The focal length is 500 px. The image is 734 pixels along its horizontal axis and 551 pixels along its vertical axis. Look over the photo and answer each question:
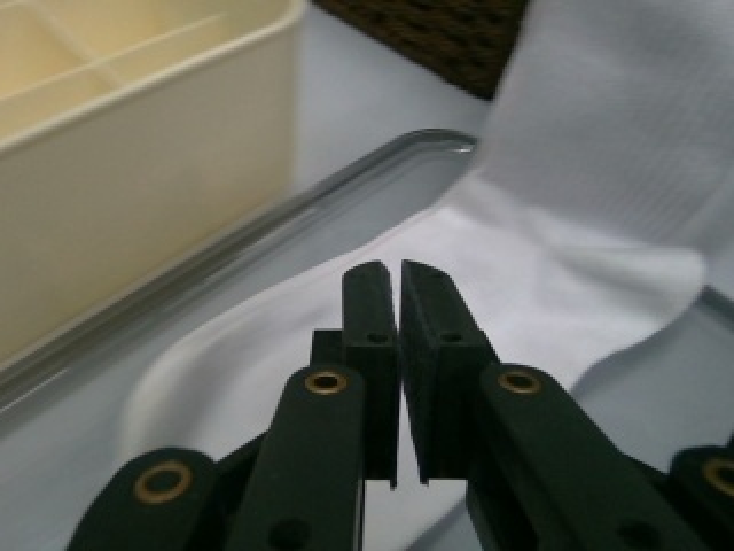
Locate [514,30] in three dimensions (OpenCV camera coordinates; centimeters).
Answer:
(6.7, -11.1, 22.9)

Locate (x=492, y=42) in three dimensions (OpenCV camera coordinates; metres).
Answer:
(0.059, -0.111, 0.239)

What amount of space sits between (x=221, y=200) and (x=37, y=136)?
7.2 cm

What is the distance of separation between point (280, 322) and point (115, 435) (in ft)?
0.204

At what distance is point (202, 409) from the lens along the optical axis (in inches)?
5.96

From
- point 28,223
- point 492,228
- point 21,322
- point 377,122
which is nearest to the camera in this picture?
point 28,223

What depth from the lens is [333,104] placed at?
0.253 m

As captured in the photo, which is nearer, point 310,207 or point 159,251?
point 159,251

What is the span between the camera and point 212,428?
0.489ft

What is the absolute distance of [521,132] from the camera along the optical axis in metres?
0.199

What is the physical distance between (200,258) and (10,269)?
0.064 m

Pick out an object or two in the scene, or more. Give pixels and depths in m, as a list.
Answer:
- sock (588, 148): 0.192 m

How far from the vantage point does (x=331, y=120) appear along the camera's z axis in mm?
245

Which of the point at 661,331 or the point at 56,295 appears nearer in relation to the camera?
the point at 56,295

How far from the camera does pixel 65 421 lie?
15.1 centimetres

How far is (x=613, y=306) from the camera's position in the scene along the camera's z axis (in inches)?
7.29

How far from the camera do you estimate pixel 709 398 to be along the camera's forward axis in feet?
0.568

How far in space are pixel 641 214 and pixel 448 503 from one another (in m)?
0.131
